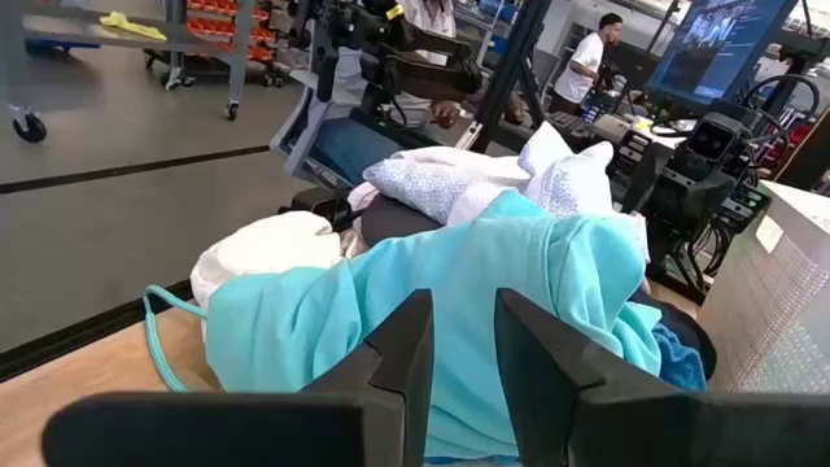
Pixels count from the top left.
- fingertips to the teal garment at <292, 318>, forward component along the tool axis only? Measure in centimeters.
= 11.9
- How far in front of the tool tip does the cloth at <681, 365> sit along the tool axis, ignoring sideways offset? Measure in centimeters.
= 16.8
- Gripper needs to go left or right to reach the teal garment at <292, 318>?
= left
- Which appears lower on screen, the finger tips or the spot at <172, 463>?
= the spot at <172, 463>
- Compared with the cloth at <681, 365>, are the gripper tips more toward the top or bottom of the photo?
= top
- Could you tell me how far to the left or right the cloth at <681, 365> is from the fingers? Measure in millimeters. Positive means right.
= 190
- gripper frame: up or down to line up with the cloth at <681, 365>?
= down
